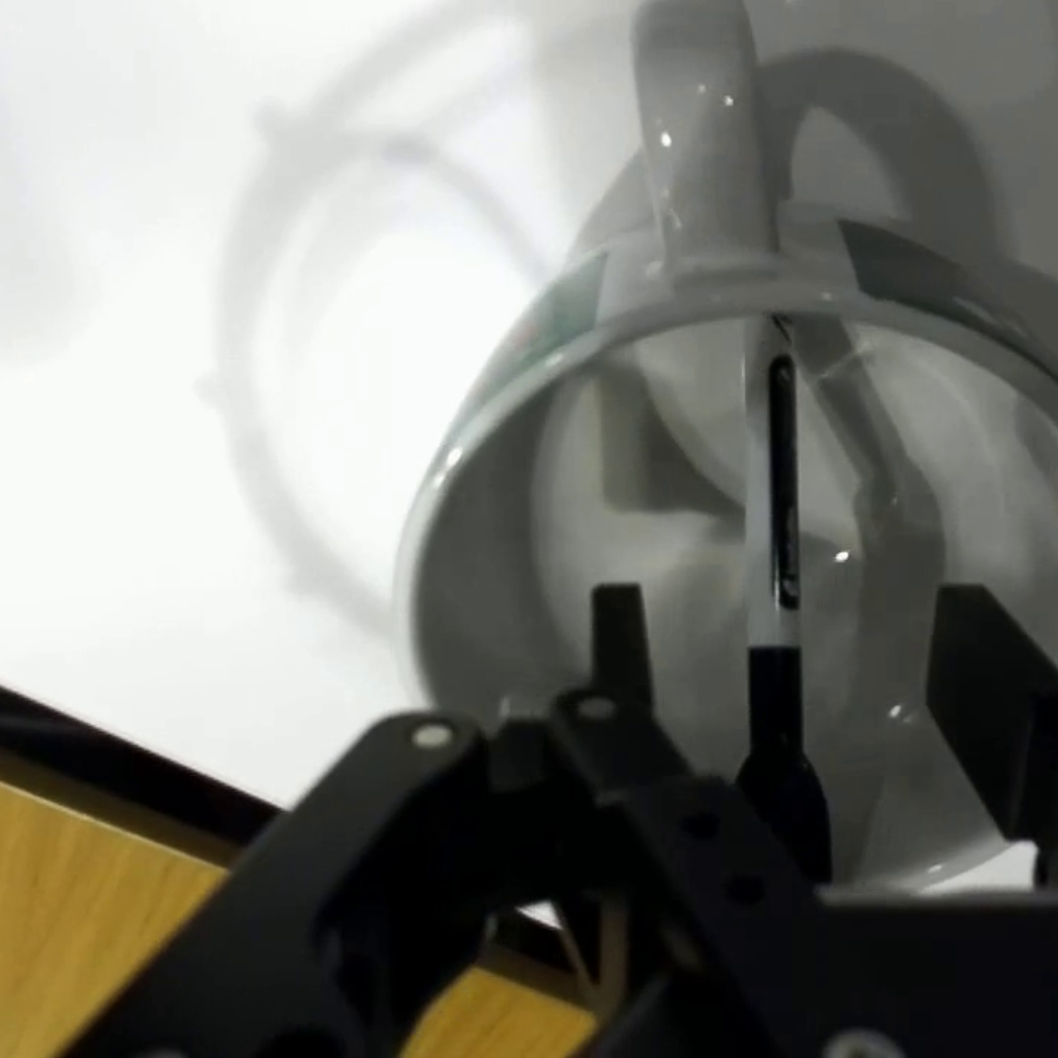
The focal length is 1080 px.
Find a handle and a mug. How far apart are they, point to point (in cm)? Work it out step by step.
Handle: pixel (694, 46), depth ≈ 15.3 cm
Mug: pixel (969, 487), depth ≈ 22.3 cm
Gap in the image plane ≈ 8.7 cm
Depth gap = 22.3 - 15.3 = 7.0 cm
Total distance = √(gap in the image plane² + depth gap²) = √(8.7² + 7.0²) = 11.2 cm
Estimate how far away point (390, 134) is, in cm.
22.0
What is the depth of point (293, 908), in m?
0.092
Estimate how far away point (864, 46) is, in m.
0.208
